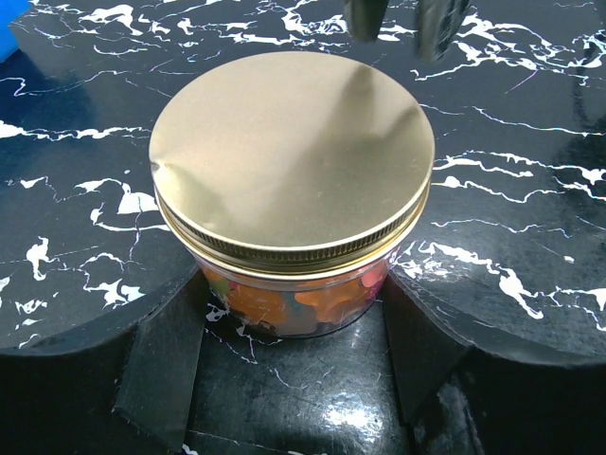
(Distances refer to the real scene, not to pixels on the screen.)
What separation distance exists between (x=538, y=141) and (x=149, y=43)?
9.99 inches

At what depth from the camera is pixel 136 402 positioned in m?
0.086

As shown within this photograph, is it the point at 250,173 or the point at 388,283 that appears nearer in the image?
the point at 250,173

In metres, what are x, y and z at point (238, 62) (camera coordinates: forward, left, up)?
(0.123, 0.022, 0.057)

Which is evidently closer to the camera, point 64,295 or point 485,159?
point 64,295

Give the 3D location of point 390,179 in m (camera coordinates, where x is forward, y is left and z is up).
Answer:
(0.095, -0.022, 0.013)

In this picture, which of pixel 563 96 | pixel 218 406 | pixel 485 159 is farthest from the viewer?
pixel 563 96

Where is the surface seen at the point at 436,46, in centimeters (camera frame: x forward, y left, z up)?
(10.1, -3.7, 5.1)

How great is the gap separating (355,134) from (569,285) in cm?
11.7

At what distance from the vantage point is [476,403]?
7.2 centimetres

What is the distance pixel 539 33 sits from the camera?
243 mm

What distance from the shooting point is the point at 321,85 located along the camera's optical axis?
11.6cm

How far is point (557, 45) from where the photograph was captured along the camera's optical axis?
0.773 feet

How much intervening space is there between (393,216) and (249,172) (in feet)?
0.127

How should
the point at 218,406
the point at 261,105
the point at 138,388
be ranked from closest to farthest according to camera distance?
the point at 138,388 → the point at 261,105 → the point at 218,406

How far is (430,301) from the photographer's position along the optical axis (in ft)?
0.348

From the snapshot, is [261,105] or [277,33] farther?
[277,33]

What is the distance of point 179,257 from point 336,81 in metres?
0.101

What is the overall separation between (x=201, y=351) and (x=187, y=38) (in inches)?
8.54

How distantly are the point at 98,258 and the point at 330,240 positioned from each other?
0.128 metres

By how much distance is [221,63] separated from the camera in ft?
0.784

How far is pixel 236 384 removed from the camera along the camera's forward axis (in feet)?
0.446

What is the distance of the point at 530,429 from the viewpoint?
57 millimetres
